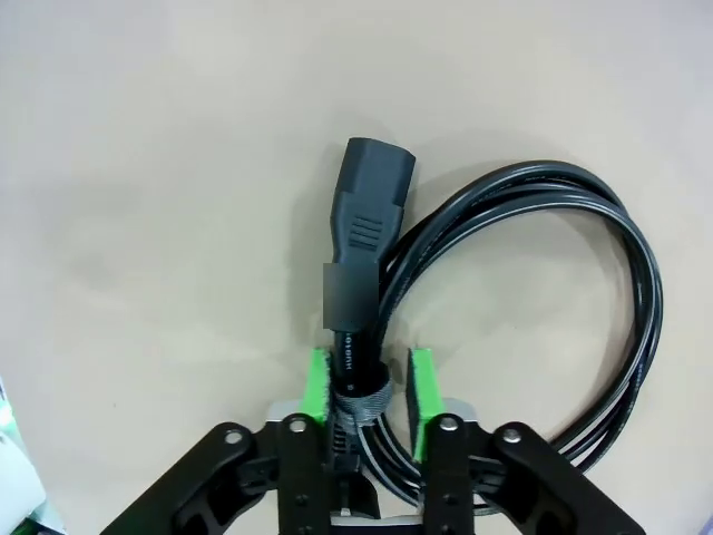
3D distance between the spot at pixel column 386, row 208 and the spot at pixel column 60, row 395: 0.182 m
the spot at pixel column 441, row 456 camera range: 0.091 m
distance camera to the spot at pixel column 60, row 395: 0.158 m
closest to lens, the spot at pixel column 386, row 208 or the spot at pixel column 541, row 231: the spot at pixel column 386, row 208
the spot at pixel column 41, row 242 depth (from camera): 0.136 m
